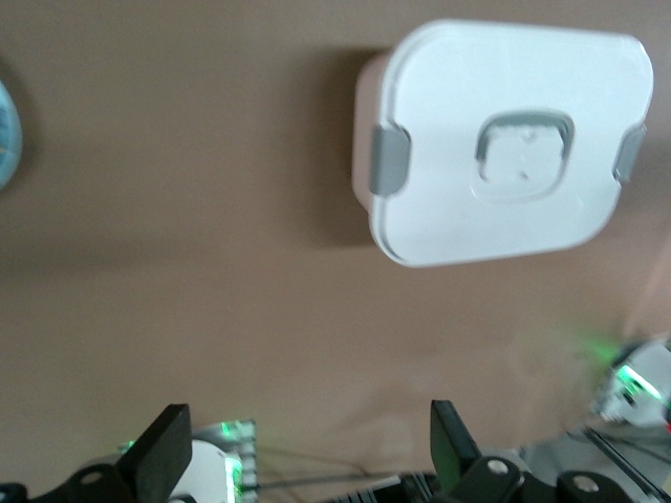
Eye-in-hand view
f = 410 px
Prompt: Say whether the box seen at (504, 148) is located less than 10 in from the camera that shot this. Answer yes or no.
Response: no

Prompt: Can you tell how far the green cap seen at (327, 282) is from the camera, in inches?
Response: not in this picture

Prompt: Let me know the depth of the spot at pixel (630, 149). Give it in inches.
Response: around 18.8 in

